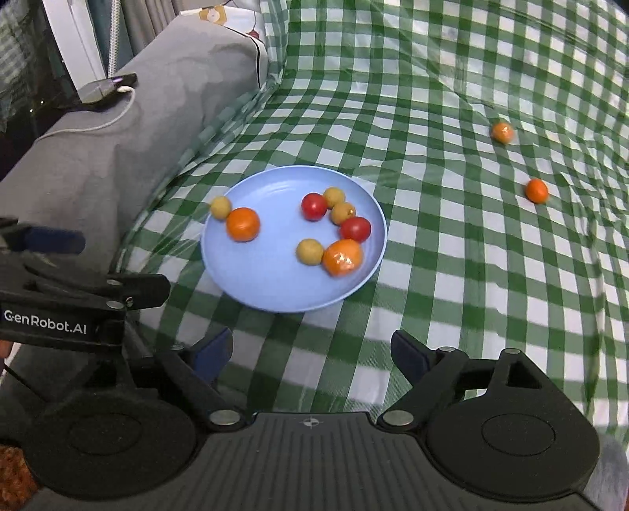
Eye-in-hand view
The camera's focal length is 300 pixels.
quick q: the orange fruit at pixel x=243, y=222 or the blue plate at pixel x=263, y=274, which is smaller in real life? orange fruit
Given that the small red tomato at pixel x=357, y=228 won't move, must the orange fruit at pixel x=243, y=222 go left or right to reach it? right
